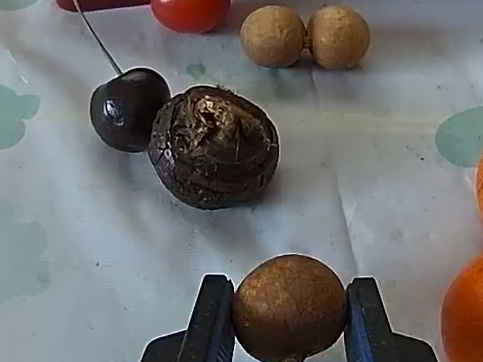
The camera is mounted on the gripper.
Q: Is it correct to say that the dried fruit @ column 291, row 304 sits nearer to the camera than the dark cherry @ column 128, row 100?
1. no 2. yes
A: 2
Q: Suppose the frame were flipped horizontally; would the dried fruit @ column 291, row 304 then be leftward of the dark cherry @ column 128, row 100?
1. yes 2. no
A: 1
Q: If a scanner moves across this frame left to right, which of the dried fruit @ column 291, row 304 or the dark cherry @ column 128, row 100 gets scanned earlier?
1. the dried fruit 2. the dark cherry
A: 2
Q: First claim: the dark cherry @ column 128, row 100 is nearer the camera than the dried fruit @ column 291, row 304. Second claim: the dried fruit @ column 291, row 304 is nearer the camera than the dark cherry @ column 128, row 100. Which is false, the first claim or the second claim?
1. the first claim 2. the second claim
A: 1
